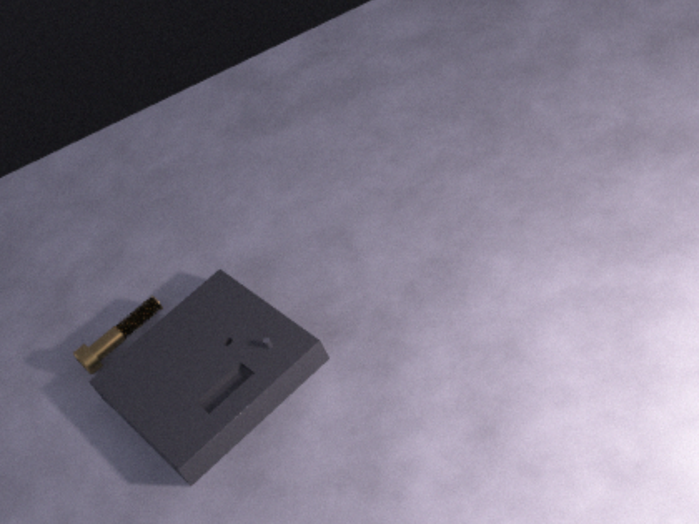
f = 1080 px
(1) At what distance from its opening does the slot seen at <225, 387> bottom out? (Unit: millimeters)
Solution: 6 mm.
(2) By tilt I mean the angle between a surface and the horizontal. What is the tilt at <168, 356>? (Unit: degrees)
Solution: 0°.
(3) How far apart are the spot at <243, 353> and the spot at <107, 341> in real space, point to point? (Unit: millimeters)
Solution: 137 mm.
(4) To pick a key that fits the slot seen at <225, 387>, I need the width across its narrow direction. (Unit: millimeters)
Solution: 18 mm.
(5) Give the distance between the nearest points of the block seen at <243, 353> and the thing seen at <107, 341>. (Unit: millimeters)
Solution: 21 mm.
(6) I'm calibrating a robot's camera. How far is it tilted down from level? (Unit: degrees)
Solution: 43°.
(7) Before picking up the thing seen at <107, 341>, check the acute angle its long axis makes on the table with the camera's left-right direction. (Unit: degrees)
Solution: 41°.
